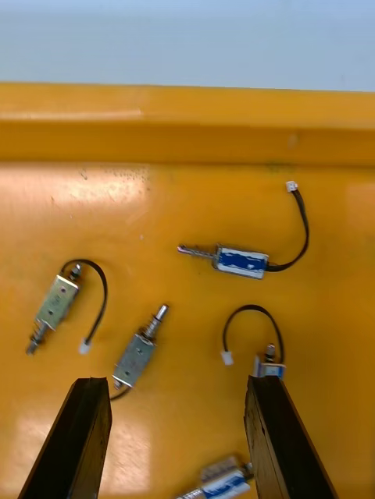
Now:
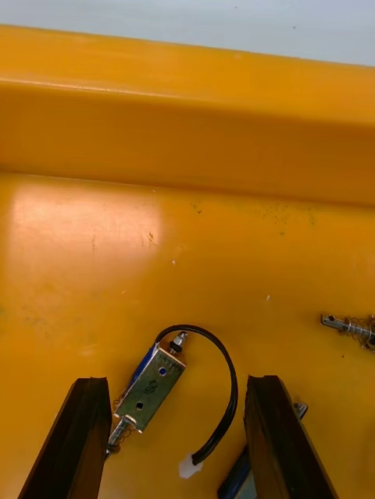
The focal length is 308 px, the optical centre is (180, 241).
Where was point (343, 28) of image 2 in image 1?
[191, 15]
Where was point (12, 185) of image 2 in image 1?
out of view
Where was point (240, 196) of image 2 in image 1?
[115, 164]
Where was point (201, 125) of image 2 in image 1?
[35, 130]
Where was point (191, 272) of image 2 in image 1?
[84, 223]
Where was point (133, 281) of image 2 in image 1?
[43, 233]
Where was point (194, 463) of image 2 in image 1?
[86, 344]
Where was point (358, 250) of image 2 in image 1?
[207, 197]
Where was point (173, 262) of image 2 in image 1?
[70, 216]
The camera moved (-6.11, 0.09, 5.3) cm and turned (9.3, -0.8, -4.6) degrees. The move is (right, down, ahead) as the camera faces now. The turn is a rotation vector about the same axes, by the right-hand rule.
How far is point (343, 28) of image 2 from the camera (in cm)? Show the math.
Same point in image 1: (191, 15)
Lens distortion: too large to triangulate
Depth: about 14.9 cm
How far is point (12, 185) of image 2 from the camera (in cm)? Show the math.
Same point in image 1: out of view, so can't triangulate
Depth: about 13.6 cm
